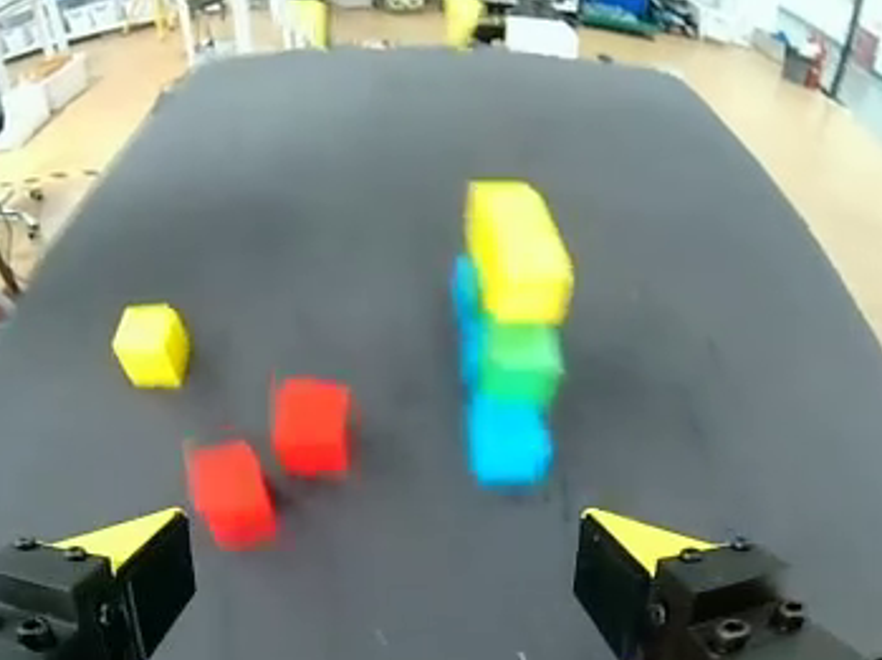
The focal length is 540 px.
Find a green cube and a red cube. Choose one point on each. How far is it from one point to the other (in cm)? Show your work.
Green cube: pixel (524, 367), depth ≈ 22.2 cm
Red cube: pixel (312, 405), depth ≈ 24.1 cm
Offset across the image ≈ 9.5 cm
Depth offset = 24.1 − 22.2 = 1.9 cm
Distance = √(offset across the image² + depth offset²) = √(9.5² + 1.9²) = 9.7 cm
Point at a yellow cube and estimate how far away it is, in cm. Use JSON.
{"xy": [152, 337], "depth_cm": 26.8}
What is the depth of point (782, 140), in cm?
229.3
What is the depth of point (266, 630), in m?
0.197
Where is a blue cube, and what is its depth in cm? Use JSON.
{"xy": [506, 436], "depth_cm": 23.0}
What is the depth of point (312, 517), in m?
0.235
